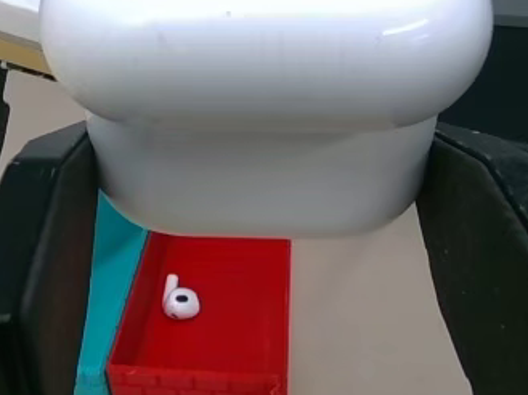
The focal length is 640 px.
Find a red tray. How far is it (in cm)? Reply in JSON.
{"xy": [236, 389], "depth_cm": 23.8}
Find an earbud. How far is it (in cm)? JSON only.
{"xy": [180, 299], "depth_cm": 30.2}
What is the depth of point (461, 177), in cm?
8.2
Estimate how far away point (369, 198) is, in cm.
8.9
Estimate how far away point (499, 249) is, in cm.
7.1
